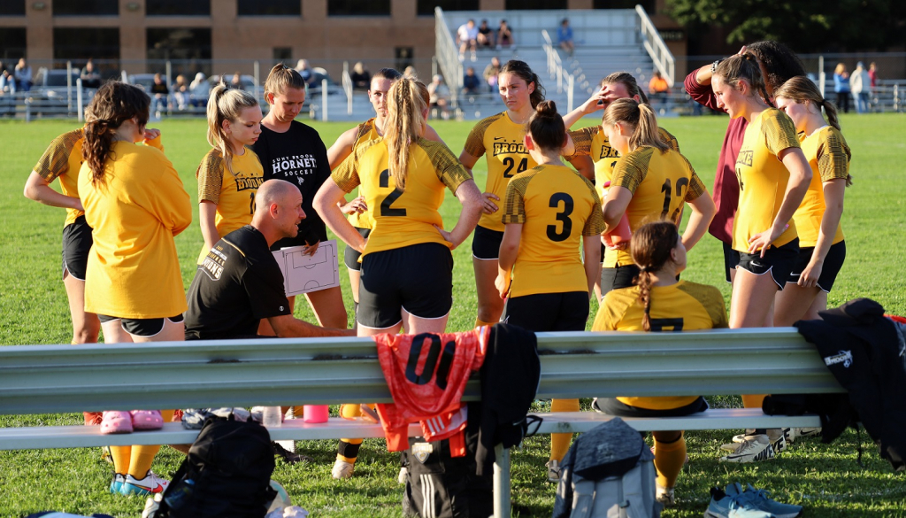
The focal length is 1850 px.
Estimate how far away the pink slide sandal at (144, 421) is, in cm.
733.6
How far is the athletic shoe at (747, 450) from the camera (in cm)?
956.2
